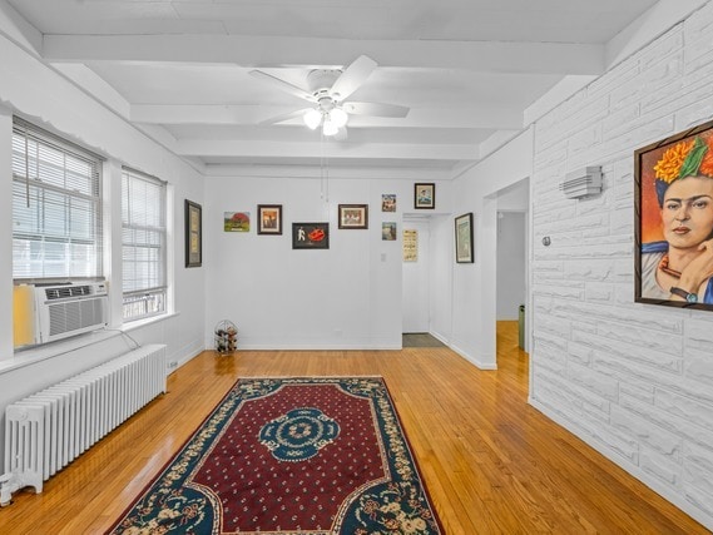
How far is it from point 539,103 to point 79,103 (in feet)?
12.8

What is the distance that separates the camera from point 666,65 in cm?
209

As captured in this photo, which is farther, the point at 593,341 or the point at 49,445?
the point at 593,341

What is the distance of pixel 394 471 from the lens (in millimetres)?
2221

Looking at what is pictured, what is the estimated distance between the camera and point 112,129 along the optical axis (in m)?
2.99

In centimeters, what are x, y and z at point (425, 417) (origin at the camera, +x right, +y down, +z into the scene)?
(59, 131, 302)

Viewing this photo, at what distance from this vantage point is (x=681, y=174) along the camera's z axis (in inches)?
77.7

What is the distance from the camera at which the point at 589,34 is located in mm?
2376

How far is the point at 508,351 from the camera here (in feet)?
17.9

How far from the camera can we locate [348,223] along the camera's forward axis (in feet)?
17.4

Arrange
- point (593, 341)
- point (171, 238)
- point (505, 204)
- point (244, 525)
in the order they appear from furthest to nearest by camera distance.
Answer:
point (505, 204) → point (171, 238) → point (593, 341) → point (244, 525)

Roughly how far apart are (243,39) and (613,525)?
358 centimetres

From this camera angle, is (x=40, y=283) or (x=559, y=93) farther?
(x=559, y=93)

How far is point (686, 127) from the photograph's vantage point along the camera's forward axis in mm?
1991

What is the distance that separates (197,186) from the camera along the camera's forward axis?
16.1 feet

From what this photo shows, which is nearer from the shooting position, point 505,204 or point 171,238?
point 171,238

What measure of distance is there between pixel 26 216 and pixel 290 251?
10.5ft

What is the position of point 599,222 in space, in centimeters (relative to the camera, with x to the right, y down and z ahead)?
(177, -33, 259)

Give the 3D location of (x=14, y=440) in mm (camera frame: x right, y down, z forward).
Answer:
(-1986, 1002, 1884)

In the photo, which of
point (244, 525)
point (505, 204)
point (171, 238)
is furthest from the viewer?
point (505, 204)

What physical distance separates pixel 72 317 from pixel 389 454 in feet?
8.49

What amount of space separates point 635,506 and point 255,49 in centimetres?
361

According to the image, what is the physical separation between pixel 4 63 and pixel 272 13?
1.63 m
